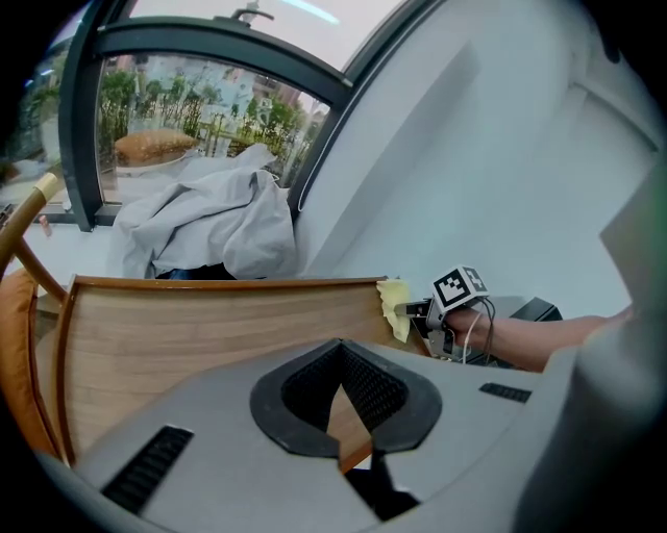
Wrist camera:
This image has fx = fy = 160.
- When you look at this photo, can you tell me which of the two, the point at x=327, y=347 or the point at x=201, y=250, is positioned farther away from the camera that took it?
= point at x=201, y=250
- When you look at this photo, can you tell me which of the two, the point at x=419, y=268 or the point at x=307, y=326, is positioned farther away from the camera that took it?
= point at x=419, y=268
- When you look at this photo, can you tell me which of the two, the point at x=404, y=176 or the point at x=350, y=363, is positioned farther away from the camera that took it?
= point at x=404, y=176
